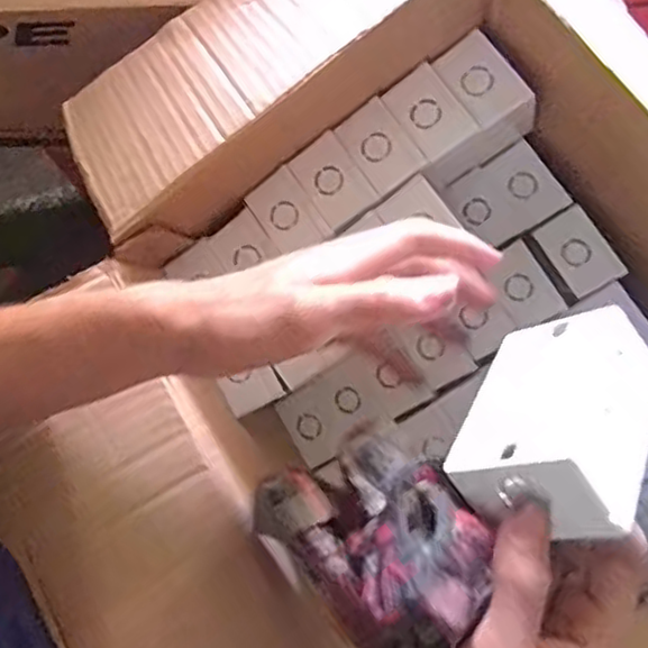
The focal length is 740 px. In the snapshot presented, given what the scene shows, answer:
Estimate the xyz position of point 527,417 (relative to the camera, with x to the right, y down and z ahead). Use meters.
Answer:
(0.088, 0.039, 0.348)

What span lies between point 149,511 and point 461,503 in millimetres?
187

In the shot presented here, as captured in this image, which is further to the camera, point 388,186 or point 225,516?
point 388,186

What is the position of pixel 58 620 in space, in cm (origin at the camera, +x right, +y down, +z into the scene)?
(-14.8, 16.2, 41.7)

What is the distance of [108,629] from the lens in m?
0.421

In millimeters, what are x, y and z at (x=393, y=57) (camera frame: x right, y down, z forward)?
(46, -178, 483)

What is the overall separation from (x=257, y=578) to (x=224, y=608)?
0.024 metres

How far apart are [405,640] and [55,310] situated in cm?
22.3

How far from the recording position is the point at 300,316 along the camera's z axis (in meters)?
0.335

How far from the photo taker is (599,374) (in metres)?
0.347

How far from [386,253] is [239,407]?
0.636 feet

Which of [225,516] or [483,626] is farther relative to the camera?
[225,516]

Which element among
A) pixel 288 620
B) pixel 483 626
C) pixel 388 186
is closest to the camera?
pixel 483 626

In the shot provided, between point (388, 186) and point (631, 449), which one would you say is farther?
point (388, 186)

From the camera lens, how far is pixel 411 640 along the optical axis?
0.351 meters

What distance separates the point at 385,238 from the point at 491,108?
175 mm

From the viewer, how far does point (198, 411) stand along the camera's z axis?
466 mm

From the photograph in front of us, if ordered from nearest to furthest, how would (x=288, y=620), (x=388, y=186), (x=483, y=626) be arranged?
(x=483, y=626), (x=288, y=620), (x=388, y=186)

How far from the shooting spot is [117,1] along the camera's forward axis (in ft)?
1.705

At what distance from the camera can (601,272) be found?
590 mm

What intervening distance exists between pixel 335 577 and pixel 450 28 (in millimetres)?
350

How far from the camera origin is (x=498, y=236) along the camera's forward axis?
0.600m

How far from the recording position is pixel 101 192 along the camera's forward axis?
464 millimetres
